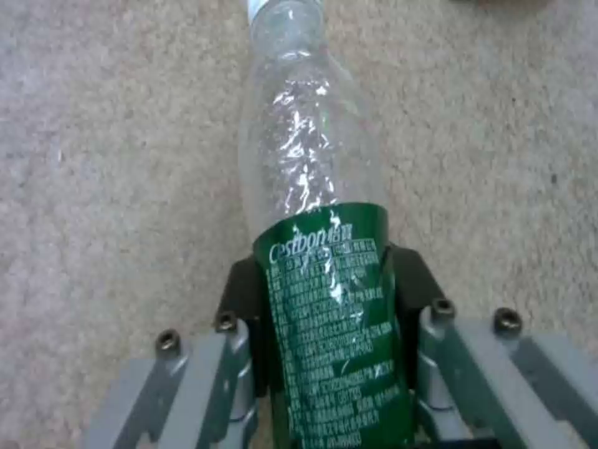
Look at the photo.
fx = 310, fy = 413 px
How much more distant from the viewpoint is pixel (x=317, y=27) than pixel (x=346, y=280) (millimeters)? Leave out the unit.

34

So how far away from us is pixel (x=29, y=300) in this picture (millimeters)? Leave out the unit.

129

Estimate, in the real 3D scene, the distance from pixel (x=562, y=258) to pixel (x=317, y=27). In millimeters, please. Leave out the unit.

147

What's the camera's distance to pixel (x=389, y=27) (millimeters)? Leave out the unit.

179

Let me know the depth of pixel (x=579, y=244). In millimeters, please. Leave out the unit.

156

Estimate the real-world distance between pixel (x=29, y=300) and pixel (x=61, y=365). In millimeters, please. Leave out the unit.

26

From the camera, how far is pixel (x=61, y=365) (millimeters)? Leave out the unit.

124

